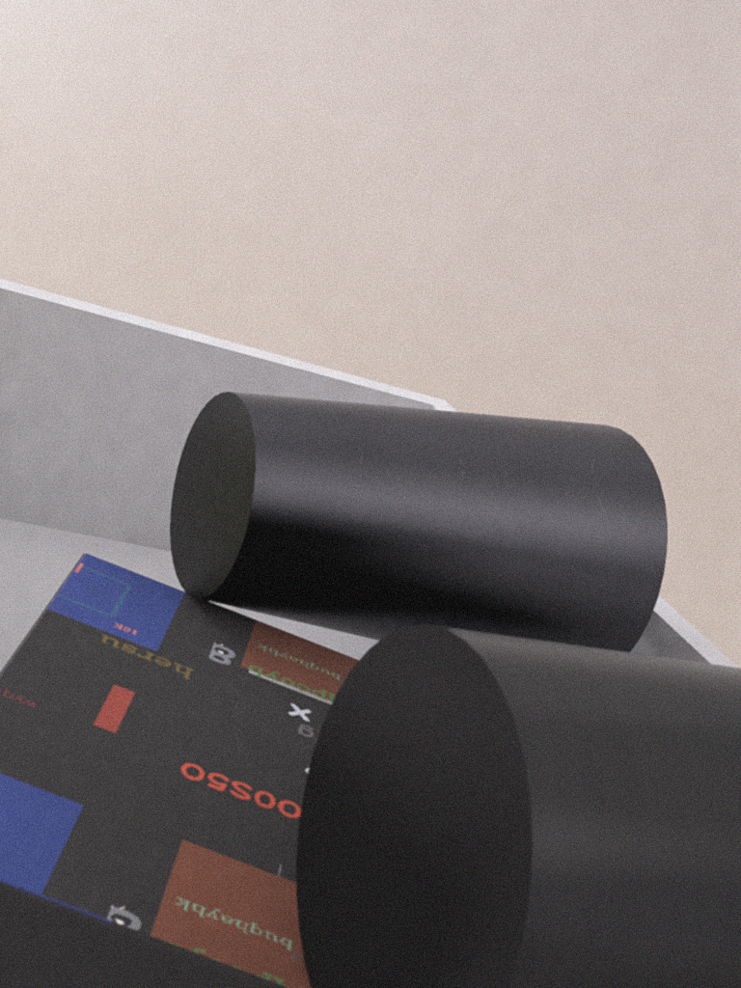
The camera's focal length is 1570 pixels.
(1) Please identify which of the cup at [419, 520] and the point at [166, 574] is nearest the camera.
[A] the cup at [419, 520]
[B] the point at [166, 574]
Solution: A
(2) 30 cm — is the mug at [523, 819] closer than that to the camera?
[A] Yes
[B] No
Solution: A
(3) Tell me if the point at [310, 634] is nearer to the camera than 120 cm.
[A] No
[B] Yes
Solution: B
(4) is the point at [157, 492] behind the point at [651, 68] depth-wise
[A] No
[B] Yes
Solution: A
